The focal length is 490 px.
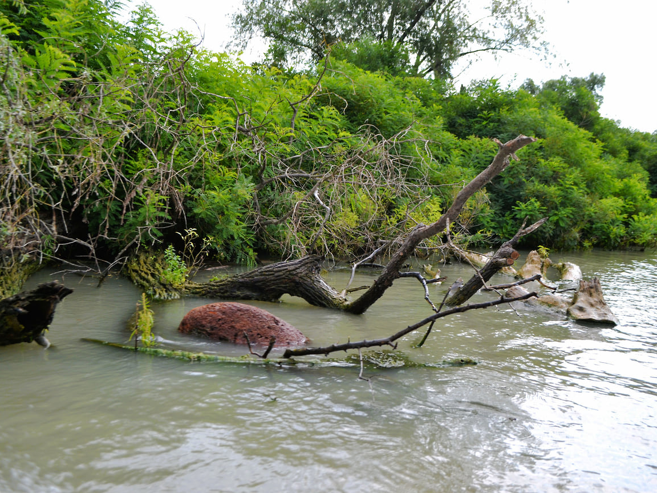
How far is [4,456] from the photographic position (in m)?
2.45

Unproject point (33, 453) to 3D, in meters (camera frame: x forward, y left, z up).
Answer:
(2.48, 1.49, -1.05)

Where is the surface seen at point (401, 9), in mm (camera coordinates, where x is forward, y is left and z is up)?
(21025, -3188, 10270)

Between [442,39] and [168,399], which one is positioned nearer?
[168,399]

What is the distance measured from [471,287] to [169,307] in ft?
12.6

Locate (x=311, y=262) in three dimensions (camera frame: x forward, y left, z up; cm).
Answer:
(630, 22, -20)

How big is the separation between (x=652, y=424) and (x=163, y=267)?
19.8ft

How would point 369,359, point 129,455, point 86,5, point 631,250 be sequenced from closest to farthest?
1. point 129,455
2. point 369,359
3. point 86,5
4. point 631,250

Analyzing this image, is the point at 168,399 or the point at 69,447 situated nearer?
the point at 69,447

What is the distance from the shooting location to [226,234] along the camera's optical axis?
26.0 feet

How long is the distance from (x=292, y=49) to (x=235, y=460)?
69.5 feet

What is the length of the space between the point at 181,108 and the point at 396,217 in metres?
5.01

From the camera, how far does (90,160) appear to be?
6065 mm

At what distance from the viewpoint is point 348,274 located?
9299 mm

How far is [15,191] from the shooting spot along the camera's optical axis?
5355 millimetres

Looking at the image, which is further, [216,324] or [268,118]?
[268,118]

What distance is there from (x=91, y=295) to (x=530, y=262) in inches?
299

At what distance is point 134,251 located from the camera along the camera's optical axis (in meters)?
7.47

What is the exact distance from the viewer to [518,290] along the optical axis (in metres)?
7.25

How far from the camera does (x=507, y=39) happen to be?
72.3ft

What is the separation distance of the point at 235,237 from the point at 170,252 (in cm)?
132

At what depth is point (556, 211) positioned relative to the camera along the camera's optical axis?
14.5 meters

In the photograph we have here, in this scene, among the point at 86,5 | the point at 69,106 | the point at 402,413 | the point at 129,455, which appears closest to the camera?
the point at 129,455
